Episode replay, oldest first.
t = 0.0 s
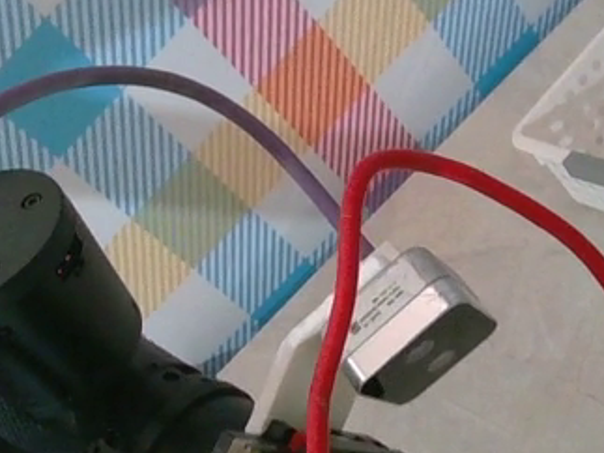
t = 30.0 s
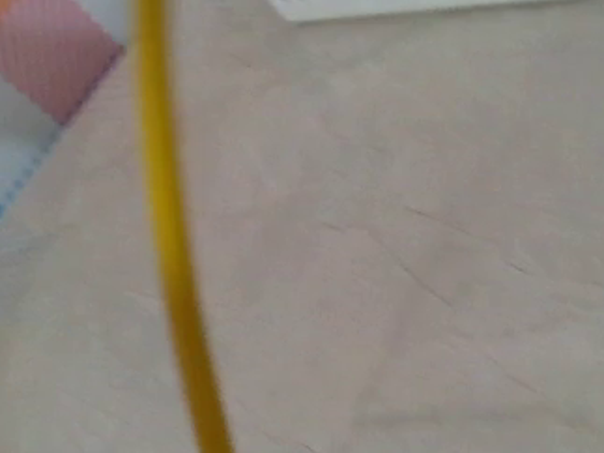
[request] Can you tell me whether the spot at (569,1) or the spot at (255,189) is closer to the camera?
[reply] The spot at (569,1)
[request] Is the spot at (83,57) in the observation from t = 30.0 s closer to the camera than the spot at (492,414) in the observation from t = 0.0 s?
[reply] No
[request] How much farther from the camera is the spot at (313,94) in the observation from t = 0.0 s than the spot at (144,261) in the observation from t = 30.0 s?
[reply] 36 centimeters
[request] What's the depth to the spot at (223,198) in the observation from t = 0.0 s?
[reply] 75 centimeters
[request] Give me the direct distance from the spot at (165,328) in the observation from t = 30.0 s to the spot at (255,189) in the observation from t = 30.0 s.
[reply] 8 centimeters
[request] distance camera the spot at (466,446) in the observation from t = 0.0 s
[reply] 48 centimeters
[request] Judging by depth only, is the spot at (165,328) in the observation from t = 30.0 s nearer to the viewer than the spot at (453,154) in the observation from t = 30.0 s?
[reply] No
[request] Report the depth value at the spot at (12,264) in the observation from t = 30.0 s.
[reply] 50 centimeters
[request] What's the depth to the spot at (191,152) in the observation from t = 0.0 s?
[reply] 73 centimeters
